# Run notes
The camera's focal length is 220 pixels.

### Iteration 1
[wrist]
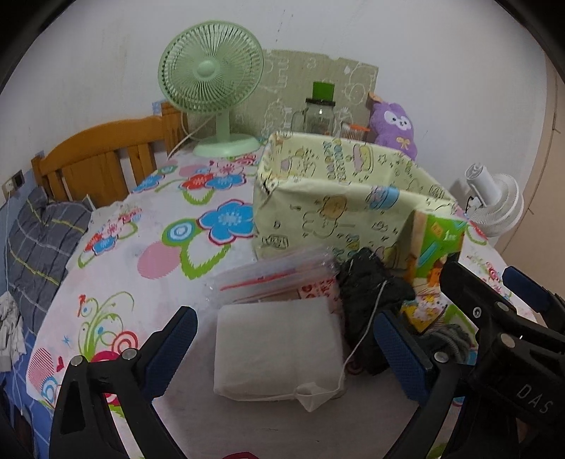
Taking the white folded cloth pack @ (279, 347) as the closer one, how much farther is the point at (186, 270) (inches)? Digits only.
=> 3.0
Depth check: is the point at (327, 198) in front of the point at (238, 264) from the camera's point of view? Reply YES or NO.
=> YES
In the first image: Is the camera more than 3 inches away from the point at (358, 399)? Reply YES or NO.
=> YES

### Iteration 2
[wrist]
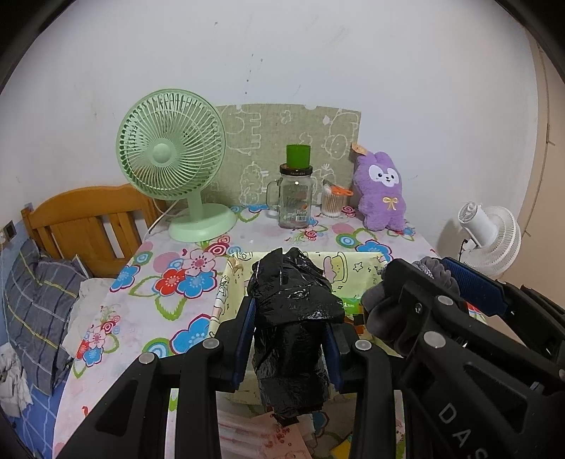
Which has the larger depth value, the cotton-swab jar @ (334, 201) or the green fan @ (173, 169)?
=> cotton-swab jar
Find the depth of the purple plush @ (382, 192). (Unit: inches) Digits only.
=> 18.9
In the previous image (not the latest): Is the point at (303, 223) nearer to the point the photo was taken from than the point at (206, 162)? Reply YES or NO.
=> YES
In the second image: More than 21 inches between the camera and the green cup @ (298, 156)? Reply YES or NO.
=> NO

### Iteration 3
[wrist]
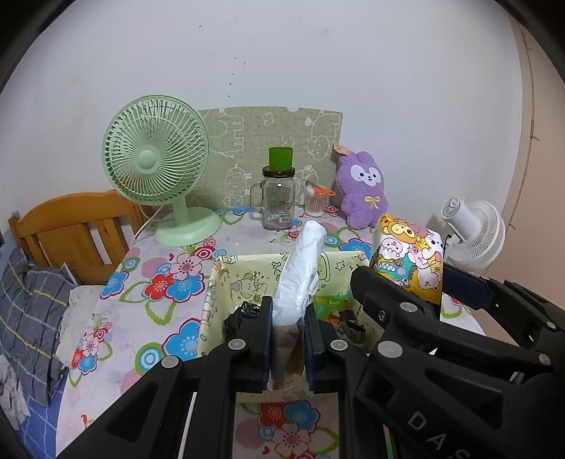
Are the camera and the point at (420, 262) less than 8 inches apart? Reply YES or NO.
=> YES
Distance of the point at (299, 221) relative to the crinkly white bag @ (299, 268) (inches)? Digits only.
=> 17.3
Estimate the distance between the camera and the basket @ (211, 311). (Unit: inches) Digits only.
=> 7.9

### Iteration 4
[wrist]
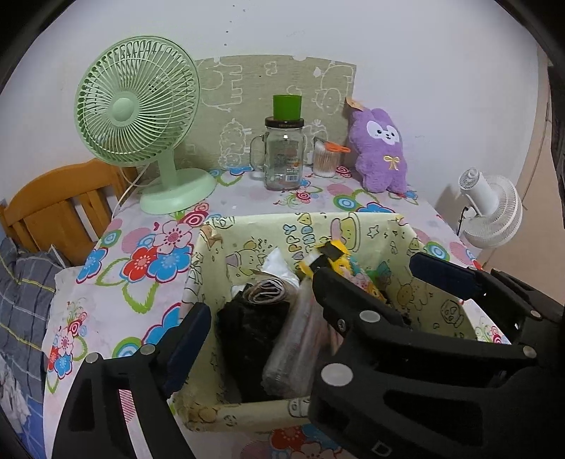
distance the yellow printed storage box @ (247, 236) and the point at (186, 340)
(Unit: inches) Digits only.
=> 4.7
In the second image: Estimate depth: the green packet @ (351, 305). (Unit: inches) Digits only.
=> 10.7

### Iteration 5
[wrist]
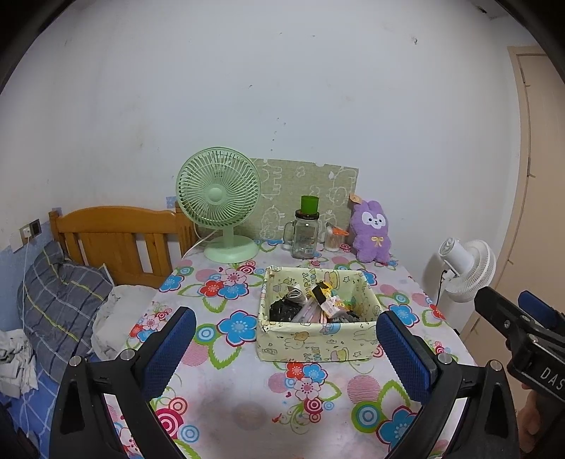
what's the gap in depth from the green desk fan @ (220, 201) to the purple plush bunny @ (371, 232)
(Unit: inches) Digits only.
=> 6.5
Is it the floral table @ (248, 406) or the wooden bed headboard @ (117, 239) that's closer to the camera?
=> floral table

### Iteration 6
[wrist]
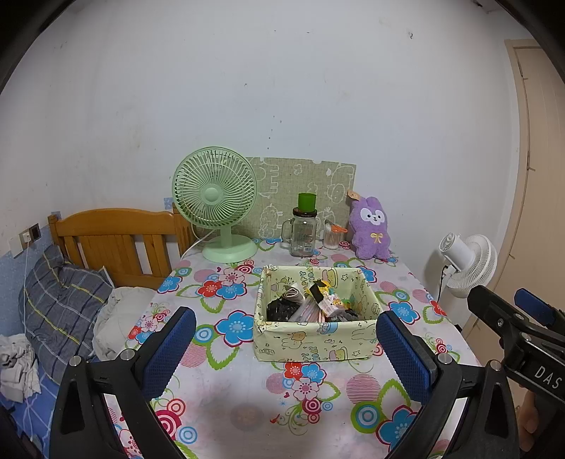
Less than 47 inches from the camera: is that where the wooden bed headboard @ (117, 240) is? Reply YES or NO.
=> YES
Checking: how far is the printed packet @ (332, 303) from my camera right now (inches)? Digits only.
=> 13.9
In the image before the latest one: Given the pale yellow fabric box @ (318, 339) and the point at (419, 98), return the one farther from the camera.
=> point at (419, 98)
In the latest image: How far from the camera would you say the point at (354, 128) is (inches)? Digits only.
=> 24.7
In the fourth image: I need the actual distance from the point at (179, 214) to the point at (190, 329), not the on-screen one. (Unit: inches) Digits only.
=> 12.7
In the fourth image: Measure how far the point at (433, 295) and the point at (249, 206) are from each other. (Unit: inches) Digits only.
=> 12.5
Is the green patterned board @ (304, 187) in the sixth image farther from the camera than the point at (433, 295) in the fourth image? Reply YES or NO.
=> YES
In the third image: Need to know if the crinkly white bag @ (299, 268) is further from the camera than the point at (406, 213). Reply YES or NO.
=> NO
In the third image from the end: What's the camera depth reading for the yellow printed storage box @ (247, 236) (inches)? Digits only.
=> 7.4
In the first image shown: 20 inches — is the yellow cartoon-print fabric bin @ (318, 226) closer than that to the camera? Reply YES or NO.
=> YES
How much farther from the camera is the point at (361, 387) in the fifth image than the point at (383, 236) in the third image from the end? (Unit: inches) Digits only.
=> 2.6
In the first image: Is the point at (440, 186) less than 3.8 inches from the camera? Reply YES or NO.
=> NO
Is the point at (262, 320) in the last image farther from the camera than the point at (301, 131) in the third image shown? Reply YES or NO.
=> NO
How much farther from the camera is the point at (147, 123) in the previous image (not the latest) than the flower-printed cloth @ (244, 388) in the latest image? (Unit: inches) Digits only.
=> 12.0
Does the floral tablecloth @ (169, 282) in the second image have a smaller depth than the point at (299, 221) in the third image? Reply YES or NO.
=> YES
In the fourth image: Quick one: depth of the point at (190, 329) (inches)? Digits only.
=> 3.4
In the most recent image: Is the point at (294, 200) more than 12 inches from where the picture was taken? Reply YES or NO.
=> YES
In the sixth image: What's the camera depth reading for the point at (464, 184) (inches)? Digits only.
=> 27.9
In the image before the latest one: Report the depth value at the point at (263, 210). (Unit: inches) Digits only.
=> 29.4
